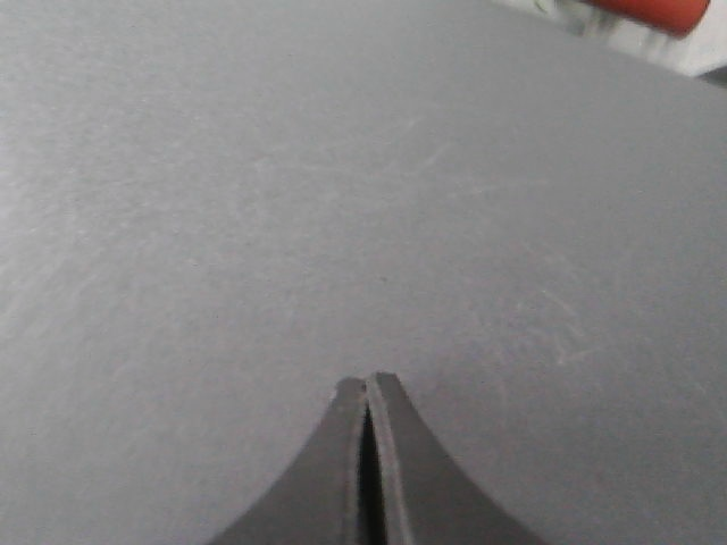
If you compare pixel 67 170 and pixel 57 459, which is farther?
pixel 67 170

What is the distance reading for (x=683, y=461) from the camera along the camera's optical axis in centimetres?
17.5

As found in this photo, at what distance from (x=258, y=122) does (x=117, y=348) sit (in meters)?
0.12

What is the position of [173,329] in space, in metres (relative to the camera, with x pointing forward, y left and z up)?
(0.157, 0.052, -0.020)

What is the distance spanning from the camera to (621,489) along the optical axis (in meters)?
0.16

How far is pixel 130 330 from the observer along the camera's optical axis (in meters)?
0.15

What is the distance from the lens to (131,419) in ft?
0.45

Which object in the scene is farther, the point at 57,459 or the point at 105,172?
the point at 105,172

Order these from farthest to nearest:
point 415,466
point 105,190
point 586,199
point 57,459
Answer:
point 586,199 > point 105,190 > point 57,459 > point 415,466

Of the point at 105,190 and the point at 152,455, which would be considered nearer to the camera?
the point at 152,455

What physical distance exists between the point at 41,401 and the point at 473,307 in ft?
0.43

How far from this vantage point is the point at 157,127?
0.22 metres

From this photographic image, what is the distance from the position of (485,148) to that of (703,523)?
17.3 cm

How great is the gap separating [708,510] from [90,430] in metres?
0.17

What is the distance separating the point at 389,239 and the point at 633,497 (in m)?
0.11

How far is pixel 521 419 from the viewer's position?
0.17 metres

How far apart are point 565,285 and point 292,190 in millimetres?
111

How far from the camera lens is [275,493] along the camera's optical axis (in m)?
0.07

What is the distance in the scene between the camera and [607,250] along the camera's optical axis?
23.9 centimetres

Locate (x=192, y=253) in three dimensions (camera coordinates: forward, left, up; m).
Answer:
(0.177, 0.053, 0.002)

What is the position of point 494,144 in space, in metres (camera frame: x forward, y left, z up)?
(0.275, -0.066, 0.056)

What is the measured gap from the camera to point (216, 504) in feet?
0.43

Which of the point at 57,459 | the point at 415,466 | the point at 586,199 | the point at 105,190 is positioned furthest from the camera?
the point at 586,199
